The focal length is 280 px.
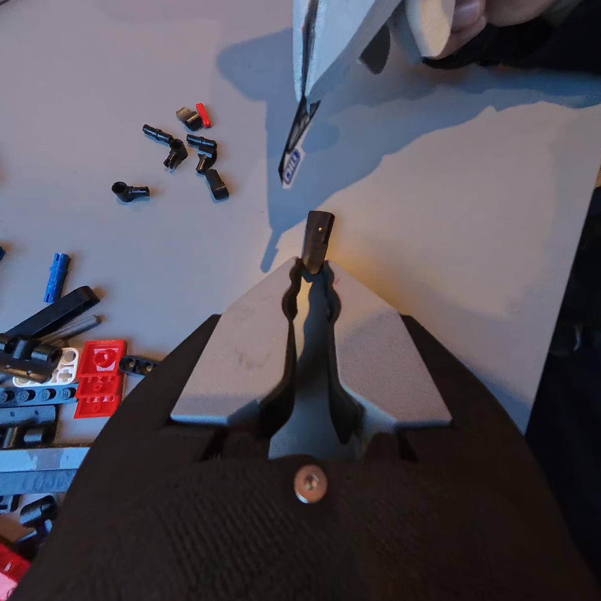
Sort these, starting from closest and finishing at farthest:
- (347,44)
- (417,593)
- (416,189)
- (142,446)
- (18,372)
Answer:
1. (417,593)
2. (142,446)
3. (347,44)
4. (18,372)
5. (416,189)

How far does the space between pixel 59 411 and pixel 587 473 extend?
26.0cm

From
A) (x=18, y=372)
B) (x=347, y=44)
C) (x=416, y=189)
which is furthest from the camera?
(x=416, y=189)

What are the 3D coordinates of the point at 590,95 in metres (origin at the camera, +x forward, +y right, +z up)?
(0.200, 0.226, 0.161)

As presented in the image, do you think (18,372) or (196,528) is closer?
(196,528)

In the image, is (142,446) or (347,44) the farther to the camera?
(347,44)

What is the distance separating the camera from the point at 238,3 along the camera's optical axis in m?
0.186

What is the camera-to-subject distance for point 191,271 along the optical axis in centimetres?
14.9

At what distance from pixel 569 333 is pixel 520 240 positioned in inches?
2.43

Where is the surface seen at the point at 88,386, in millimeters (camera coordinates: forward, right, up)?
(130, -93, -37)

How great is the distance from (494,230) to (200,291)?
0.181 meters

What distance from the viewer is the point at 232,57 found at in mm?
177

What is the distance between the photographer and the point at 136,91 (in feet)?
0.543

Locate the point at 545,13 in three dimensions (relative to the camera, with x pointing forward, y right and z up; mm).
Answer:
(157, 152, 178)

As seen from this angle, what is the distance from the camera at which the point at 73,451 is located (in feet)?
0.401

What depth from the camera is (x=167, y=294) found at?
5.72 inches

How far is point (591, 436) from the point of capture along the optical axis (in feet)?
0.476

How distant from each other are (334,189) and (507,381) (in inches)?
5.76

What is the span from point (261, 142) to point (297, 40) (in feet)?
0.261

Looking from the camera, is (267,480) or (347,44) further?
(347,44)

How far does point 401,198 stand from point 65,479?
0.698 feet

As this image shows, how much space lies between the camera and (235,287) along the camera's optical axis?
0.489 feet

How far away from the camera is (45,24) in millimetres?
168
